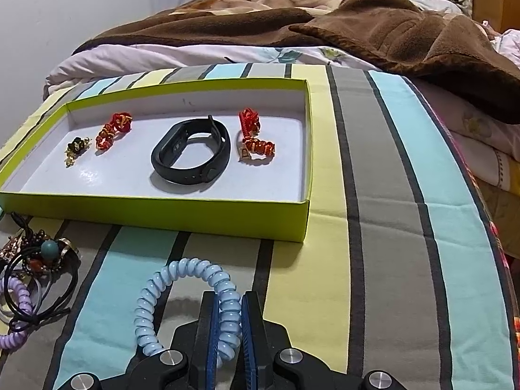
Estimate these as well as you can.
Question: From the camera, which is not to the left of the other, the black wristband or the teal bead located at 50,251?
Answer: The black wristband

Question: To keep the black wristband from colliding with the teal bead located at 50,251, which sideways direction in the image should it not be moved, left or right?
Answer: Left

